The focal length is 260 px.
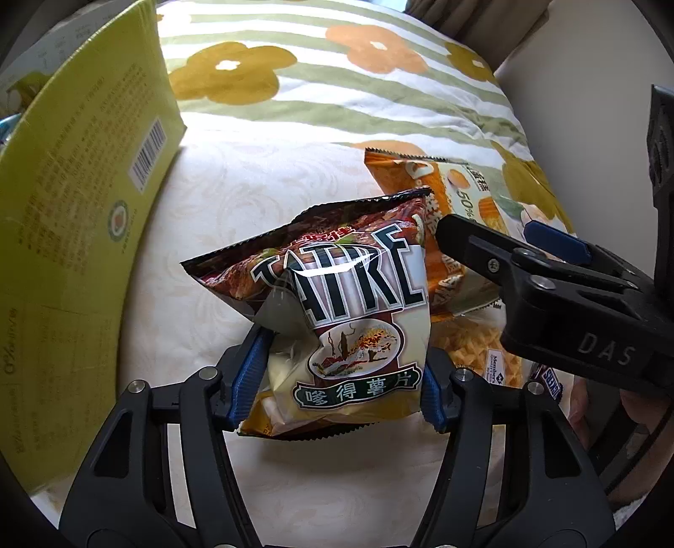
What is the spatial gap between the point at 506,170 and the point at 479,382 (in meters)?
0.512

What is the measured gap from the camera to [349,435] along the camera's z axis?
13.0 centimetres

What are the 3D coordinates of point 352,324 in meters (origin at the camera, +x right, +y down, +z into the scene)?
(0.005, 0.020, 0.077)

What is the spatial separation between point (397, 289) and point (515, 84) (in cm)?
121.6

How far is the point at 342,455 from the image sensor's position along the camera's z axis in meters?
0.125

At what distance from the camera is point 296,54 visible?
18.07 inches

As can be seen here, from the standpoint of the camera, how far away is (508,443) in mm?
54

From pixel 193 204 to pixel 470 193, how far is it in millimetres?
167

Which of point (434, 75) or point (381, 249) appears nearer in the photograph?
point (381, 249)

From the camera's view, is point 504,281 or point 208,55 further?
point 208,55

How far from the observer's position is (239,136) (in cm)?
17.1

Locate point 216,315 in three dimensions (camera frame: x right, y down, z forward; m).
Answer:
(-0.068, 0.033, 0.133)

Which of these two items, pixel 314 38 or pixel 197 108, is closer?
pixel 197 108

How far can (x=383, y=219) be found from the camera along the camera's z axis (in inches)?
3.98

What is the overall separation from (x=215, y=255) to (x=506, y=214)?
0.242 metres

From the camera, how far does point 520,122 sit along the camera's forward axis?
726mm

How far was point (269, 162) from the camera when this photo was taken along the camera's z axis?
0.551 feet
